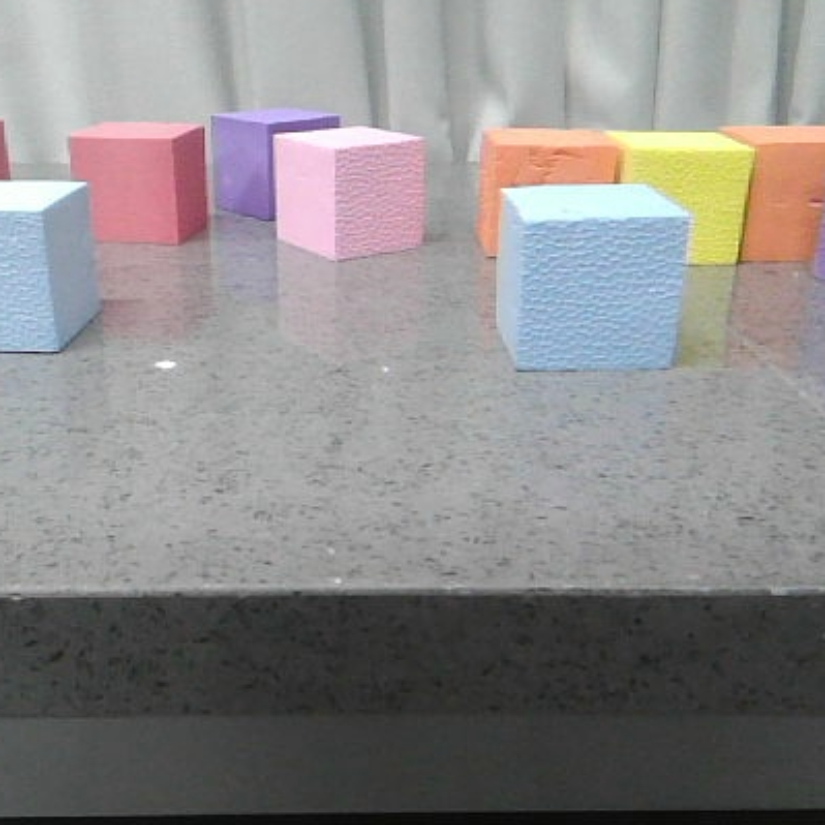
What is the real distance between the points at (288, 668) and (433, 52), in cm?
66.4
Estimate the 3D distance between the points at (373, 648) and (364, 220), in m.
0.33
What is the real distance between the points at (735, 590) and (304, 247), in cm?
36.5
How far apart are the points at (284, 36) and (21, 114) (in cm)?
23.2
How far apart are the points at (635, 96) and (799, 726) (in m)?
0.64
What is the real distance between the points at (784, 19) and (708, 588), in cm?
74.5
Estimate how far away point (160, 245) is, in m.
0.58
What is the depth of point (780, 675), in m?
0.26
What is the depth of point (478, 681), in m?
0.27
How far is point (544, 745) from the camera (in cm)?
29.8
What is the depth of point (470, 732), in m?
0.29
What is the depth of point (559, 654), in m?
0.26
